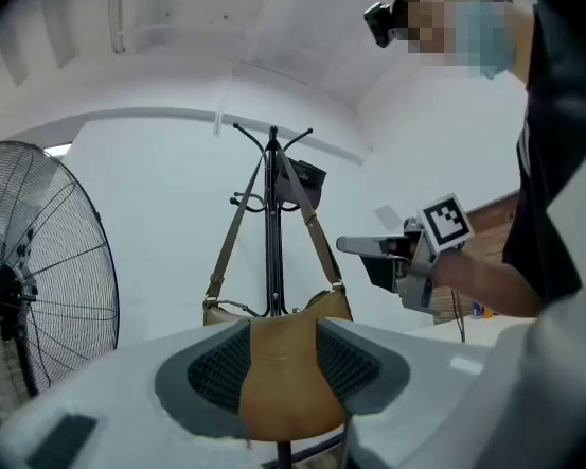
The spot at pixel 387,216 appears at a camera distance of 1.221 m.
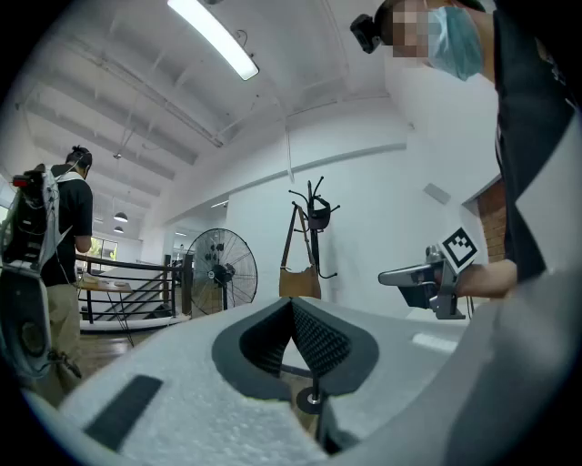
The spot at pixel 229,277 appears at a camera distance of 1.139 m.
